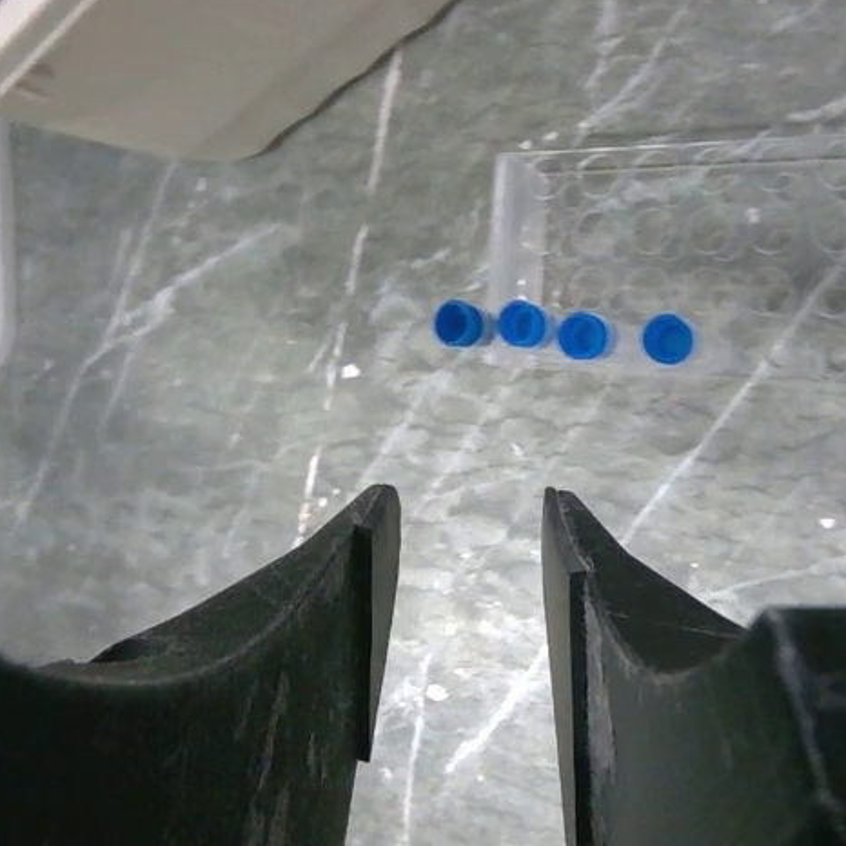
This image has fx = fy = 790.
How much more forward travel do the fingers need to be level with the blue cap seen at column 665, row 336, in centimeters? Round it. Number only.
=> 6
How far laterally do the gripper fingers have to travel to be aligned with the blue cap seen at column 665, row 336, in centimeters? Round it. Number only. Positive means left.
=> -5
